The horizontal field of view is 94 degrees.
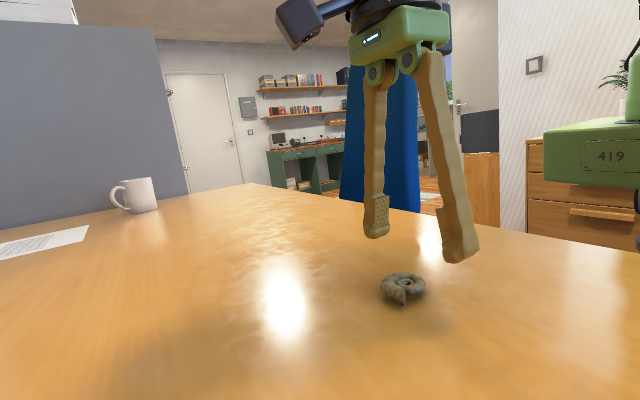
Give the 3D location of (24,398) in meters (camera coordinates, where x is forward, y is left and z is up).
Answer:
(0.195, 0.193, -0.130)

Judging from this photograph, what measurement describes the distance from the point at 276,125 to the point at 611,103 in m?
4.149

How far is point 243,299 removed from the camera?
286mm

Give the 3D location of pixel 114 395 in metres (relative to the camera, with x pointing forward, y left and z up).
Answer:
(0.187, 0.129, -0.123)

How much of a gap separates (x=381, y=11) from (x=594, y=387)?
241 mm

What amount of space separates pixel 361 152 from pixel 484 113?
1741mm

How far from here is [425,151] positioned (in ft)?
18.925

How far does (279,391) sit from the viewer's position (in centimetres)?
17.4

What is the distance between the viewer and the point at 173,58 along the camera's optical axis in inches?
160.44

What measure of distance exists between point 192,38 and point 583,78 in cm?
434.3

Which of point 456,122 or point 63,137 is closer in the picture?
point 63,137

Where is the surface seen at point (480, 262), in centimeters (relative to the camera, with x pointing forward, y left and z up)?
(29.6, -16.0, -6.2)

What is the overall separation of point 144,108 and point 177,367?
3.523 feet

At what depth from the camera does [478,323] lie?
20.9 centimetres

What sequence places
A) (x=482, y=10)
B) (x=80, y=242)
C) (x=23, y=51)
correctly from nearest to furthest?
(x=80, y=242) < (x=23, y=51) < (x=482, y=10)

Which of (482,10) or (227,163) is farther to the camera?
(227,163)

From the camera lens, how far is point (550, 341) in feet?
0.604

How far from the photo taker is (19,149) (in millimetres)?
892

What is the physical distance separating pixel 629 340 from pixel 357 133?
0.755 meters

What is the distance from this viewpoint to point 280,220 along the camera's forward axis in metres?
0.564

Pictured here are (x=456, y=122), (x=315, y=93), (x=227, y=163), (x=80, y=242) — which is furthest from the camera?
(x=315, y=93)

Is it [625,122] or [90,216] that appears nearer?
[625,122]

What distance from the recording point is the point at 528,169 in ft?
4.584
